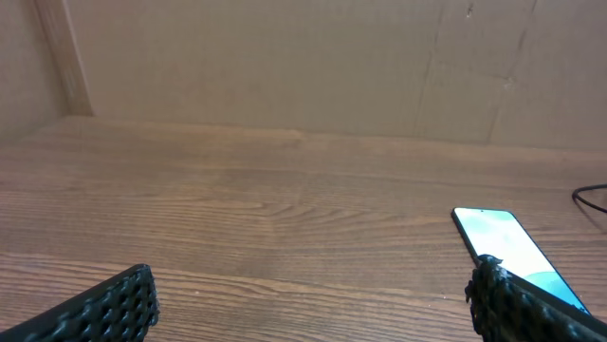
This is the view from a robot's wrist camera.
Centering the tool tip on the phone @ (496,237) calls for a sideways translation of 22.1cm to the right.
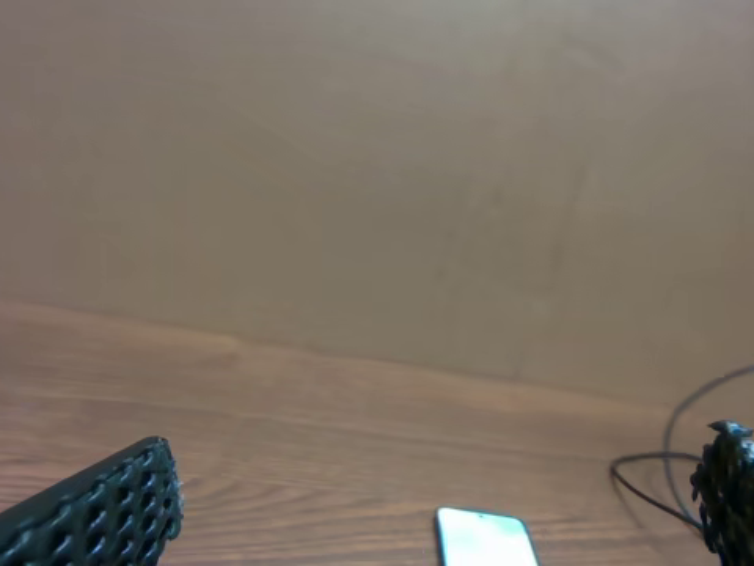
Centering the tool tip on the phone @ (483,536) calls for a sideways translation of 4.6cm to the right.
